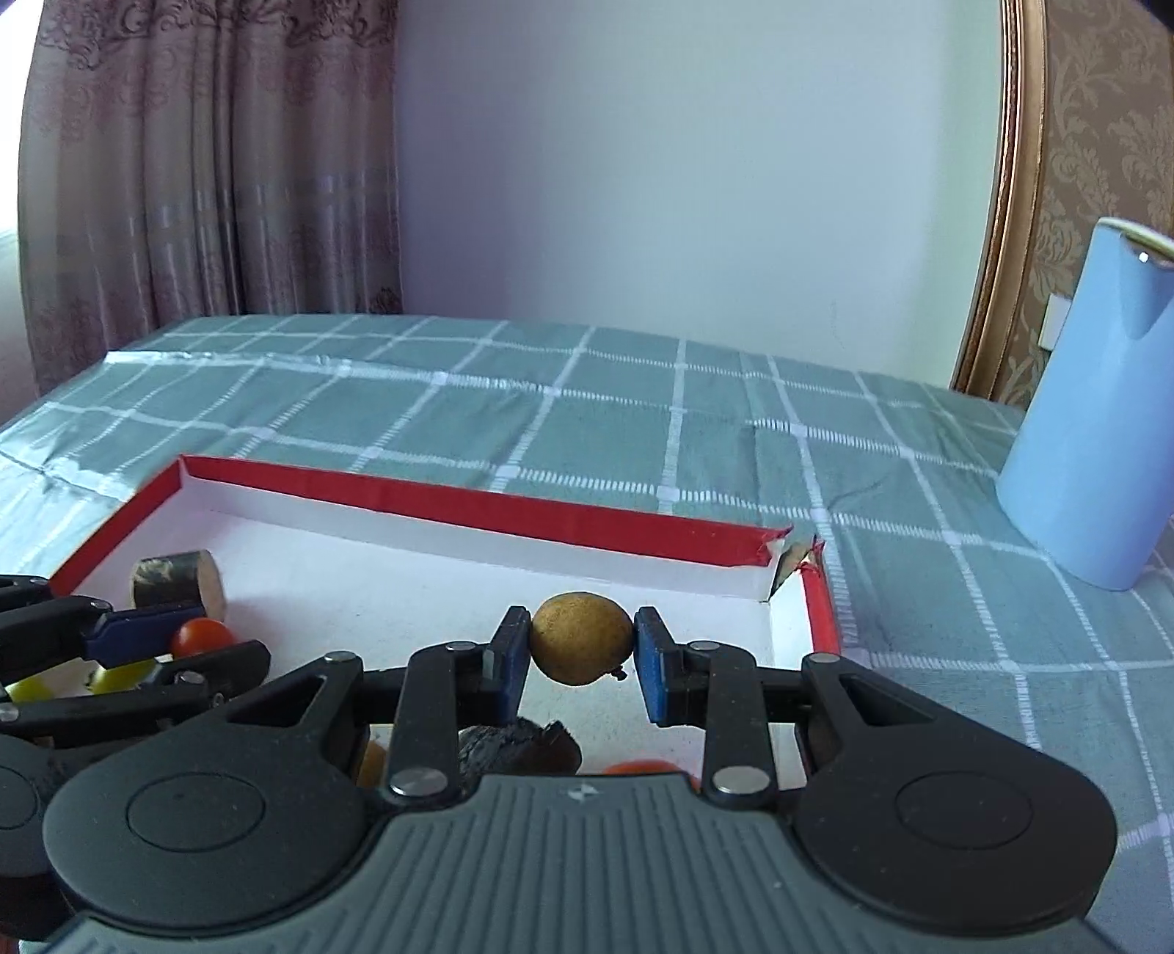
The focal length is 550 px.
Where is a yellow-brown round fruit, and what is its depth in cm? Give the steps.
Position in the image: (580, 634)
Opposite edges: (581, 592), (581, 685)
Size in pixels = 685 − 592 = 93 px
Real size ≈ 2.4 cm
Depth = focal length × real size ÷ size in pixels = 550 × 2.4 ÷ 93 = 14.2 cm
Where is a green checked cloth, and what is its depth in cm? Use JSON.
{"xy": [943, 601], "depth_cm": 23.3}
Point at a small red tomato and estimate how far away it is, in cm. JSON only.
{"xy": [202, 634], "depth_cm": 15.6}
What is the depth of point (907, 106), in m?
0.62
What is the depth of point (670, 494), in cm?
30.1
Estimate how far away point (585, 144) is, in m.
0.91
